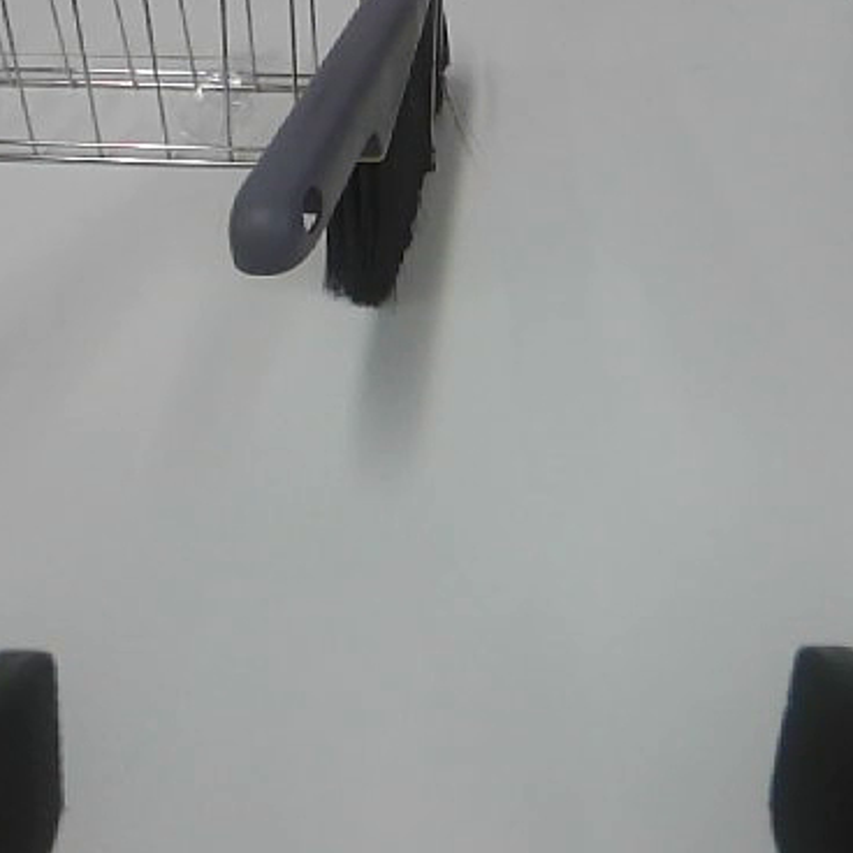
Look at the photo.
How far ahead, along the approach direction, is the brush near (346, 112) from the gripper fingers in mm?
366
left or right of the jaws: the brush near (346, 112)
left
